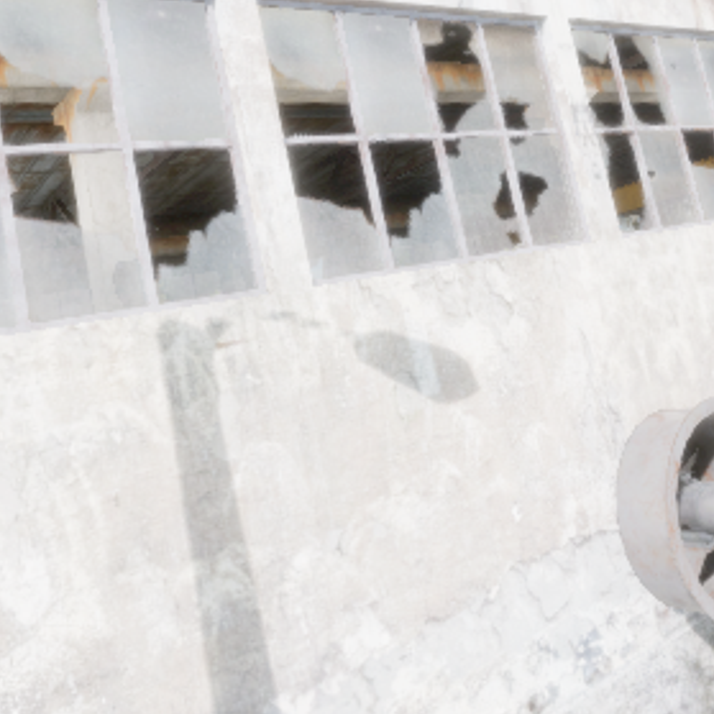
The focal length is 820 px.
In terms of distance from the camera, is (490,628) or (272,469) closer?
(272,469)

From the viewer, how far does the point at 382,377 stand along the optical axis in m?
7.09

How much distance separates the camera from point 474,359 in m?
7.67

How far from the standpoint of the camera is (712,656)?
9016 millimetres

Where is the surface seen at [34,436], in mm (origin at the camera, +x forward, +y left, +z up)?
(5558, 2094, -469)

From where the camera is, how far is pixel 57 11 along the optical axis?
10.6 meters

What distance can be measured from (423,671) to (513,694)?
999 millimetres

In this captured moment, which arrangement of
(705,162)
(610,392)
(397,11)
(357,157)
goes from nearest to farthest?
(397,11) → (610,392) → (705,162) → (357,157)

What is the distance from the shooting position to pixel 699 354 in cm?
953

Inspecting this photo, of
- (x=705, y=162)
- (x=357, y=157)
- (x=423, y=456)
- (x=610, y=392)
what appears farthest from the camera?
(x=357, y=157)

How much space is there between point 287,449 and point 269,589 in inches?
39.4

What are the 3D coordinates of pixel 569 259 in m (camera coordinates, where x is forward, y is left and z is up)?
(8.52, -2.25, 1.06)

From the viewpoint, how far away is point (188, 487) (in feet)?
20.0

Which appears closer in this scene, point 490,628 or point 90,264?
point 490,628

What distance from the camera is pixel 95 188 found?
8799 mm

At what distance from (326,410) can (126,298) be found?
138 inches

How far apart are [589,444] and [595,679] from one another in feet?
6.89

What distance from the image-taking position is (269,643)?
6348 millimetres

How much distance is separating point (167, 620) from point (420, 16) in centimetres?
592

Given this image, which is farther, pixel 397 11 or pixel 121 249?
pixel 121 249

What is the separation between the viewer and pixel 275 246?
6634mm

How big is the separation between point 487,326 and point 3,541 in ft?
14.5

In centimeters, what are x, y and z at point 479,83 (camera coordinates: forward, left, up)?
(1210, -191, 427)
